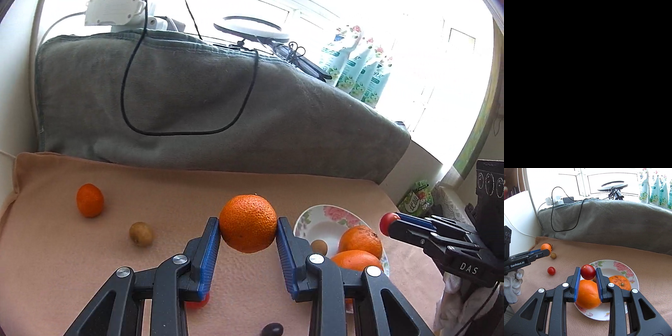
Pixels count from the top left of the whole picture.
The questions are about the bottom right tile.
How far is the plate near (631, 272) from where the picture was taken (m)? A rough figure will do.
Roughly 0.20 m.
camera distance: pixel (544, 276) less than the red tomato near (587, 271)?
No
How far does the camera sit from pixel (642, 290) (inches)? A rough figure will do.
7 in.
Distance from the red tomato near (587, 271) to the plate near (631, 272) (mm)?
Best guess: 153 mm.
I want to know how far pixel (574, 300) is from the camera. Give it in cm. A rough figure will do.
It's roughly 7 cm from the lens.
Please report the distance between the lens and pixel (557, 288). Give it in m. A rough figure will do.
Looks like 0.07 m.
